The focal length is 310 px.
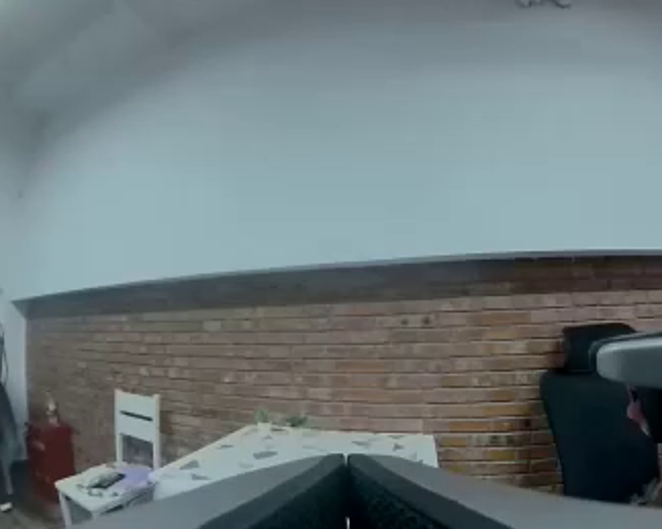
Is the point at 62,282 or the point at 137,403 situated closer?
the point at 137,403

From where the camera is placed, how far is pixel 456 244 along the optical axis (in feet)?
3.409

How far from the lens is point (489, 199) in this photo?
104.1 centimetres

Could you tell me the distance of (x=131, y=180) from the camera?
1.597m

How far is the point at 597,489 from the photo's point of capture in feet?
2.082

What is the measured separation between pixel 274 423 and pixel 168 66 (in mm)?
2225

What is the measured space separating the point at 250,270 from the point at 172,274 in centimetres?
42.3

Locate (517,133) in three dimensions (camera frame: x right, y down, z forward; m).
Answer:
(0.718, -0.530, 1.064)

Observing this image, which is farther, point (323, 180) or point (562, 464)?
point (323, 180)

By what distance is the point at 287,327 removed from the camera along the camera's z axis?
1.292 m

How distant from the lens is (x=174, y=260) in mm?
1373

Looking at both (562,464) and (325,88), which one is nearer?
(562,464)

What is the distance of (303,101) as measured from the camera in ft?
4.471

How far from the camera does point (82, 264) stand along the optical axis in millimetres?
1602

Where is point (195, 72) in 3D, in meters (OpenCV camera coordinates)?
(-0.804, -1.161, 1.651)

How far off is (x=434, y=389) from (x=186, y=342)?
46.21 inches

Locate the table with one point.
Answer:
(278, 446)

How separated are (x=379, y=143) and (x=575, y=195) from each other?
2.541 feet
